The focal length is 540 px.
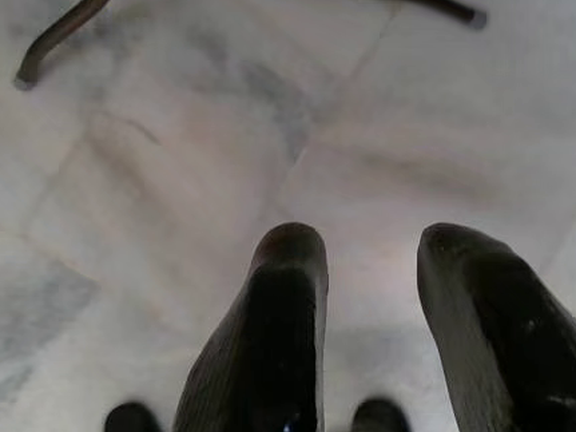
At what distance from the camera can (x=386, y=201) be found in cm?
67.2

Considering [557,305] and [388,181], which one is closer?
[557,305]

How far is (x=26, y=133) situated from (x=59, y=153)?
0.070 m

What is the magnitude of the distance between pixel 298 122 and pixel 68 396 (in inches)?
18.17

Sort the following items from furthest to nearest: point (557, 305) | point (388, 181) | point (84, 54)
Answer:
point (84, 54) > point (388, 181) > point (557, 305)

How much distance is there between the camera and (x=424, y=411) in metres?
0.626

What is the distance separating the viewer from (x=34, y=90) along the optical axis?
809mm

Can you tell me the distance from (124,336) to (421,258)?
66.5cm

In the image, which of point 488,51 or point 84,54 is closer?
point 488,51

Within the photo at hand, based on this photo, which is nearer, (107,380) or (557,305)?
(557,305)

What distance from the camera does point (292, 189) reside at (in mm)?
695

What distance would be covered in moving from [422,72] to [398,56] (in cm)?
3.9

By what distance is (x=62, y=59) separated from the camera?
0.808 m

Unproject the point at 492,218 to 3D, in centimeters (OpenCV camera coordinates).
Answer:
(25.1, 0.3, 64.9)

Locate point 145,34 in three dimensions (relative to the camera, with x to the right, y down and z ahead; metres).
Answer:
(-0.206, -0.263, 0.778)

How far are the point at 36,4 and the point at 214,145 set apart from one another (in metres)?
0.394

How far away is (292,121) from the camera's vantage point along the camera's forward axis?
0.709 metres

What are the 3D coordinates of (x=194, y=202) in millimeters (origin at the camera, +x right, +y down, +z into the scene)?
(-123, -18, 715)

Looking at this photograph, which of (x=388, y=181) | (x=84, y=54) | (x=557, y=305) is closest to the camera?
(x=557, y=305)

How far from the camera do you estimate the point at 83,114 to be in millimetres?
774

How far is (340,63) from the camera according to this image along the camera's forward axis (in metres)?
0.709

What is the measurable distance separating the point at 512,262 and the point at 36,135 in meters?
0.822

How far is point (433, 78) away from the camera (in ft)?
2.247
